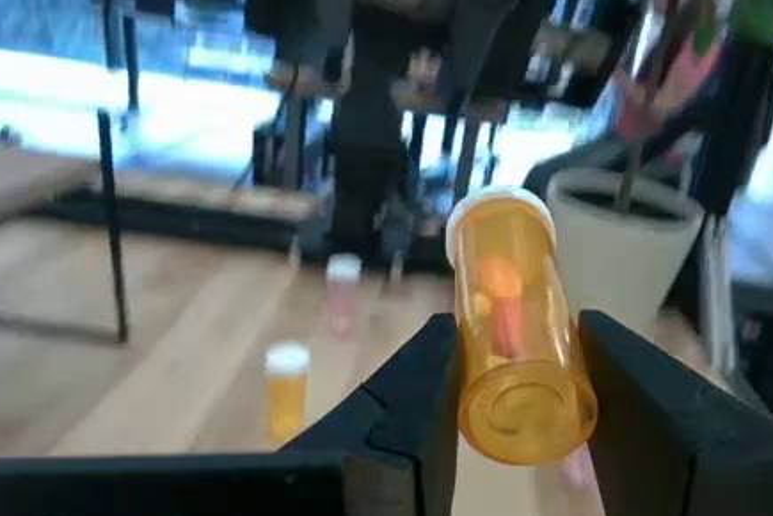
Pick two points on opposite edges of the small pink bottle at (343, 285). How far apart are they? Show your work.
Physical span: about 6.9 cm
Edges: (343, 255), (343, 333)
Span in pixels = 333 - 255 = 78 px
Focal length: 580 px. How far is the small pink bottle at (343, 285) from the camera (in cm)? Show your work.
Depth = focal length * physical span / span in pixels = 580 * 6.9 / 78 = 51.3 cm
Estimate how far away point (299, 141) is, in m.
1.966
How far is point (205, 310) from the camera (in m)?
0.498
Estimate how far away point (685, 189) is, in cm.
60.7
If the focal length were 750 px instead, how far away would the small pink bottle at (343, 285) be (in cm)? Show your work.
Depth = focal length * physical span / span in pixels = 750 * 6.9 / 78 = 66.3 cm
